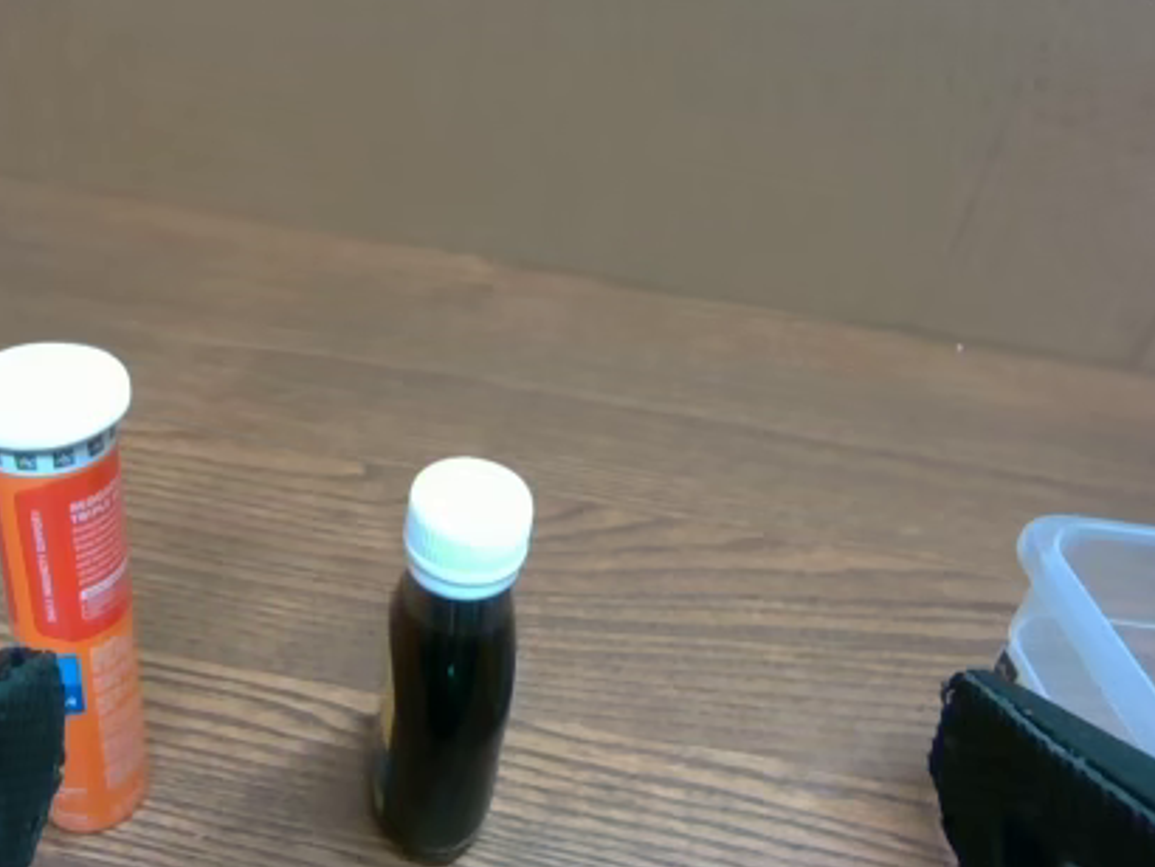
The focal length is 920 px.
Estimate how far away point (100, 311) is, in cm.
49.2
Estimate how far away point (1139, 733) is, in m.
0.20
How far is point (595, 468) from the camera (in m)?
0.42
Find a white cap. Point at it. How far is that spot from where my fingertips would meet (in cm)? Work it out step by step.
Where the fingertips would meet: pixel (488, 703), depth ~ 9.5 cm
White cap: pixel (471, 494), depth ~ 21.4 cm
Ahead = object depth - fingertip depth = 21.4 - 9.5 = 11.9 cm
Right of the fingertips ~ -0.5 cm
Down from the fingertips ~ -0.7 cm
Distance = sqrt(ahead**2 + right**2 + down**2) = sqrt(11.9**2 + (-0.5)**2 + (-0.7)**2) = 11.9 cm
